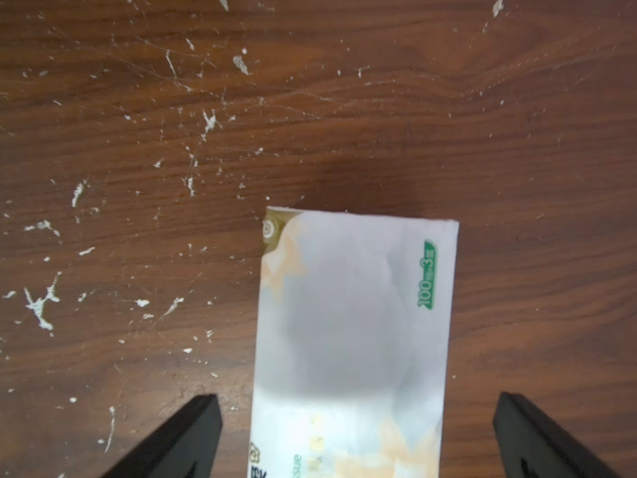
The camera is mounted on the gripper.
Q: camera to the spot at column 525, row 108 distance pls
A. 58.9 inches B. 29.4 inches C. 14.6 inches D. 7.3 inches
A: D. 7.3 inches
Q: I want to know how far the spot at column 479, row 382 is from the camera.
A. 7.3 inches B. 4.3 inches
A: A. 7.3 inches
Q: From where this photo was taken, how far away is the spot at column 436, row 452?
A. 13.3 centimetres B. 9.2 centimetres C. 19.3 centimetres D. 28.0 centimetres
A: A. 13.3 centimetres
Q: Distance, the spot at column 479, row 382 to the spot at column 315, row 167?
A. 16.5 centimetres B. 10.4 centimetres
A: A. 16.5 centimetres
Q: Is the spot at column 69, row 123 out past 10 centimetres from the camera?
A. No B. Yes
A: B. Yes
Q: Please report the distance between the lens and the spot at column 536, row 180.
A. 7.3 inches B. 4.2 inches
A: A. 7.3 inches
